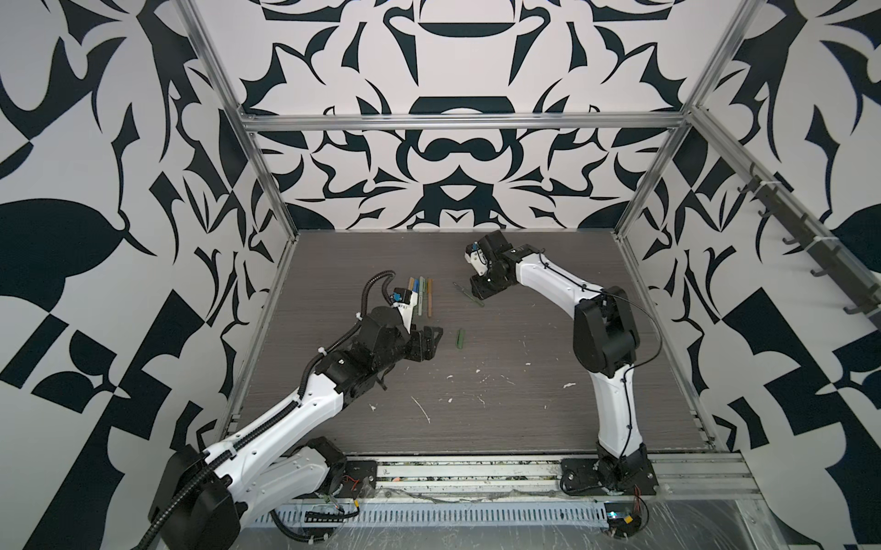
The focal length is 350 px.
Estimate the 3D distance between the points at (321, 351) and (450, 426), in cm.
39.7
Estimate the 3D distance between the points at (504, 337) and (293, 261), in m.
0.753
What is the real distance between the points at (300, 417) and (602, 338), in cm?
47.7
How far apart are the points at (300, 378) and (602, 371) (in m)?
0.485
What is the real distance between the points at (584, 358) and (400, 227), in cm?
84.5
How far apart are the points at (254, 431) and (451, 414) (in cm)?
50.2
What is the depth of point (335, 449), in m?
0.687
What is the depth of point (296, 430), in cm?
47.5
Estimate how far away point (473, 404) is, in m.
0.859
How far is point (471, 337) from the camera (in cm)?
97.8
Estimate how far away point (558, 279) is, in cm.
64.7
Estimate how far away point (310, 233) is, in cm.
128.0
